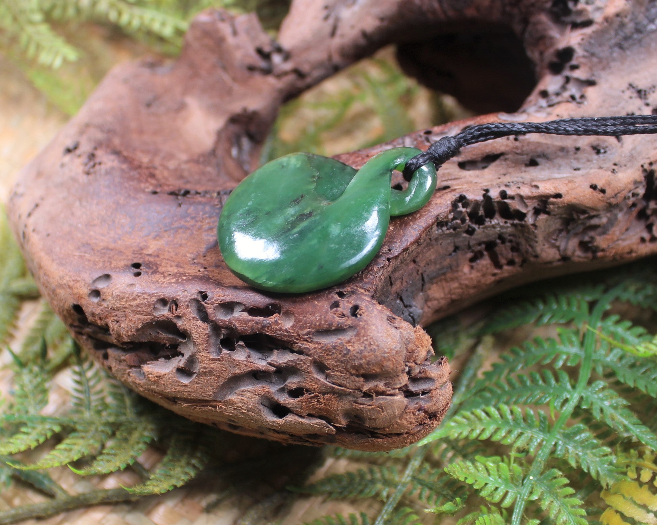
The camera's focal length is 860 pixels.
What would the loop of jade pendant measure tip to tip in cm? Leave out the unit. 4.5
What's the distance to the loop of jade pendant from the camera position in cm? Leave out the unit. 16.9
